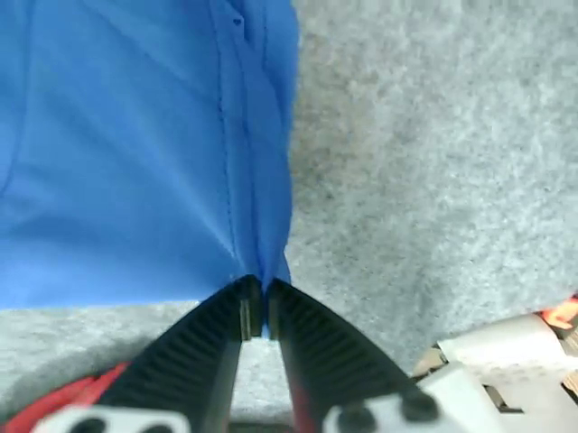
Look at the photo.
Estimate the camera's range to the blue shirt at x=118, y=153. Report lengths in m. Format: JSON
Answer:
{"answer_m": 0.137}
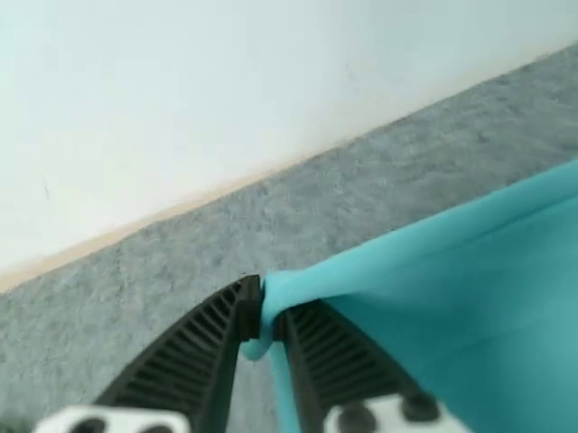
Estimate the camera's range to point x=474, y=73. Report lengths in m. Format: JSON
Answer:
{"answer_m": 0.275}
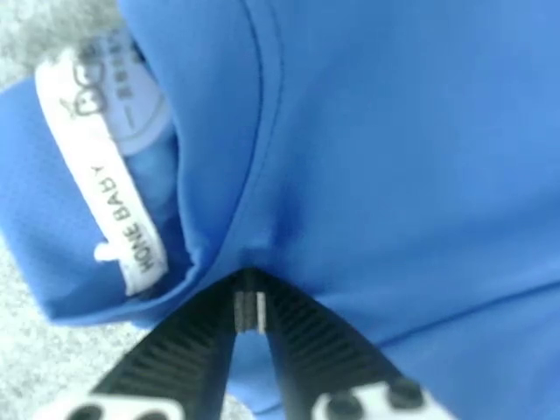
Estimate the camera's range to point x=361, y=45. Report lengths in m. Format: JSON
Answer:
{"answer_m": 0.108}
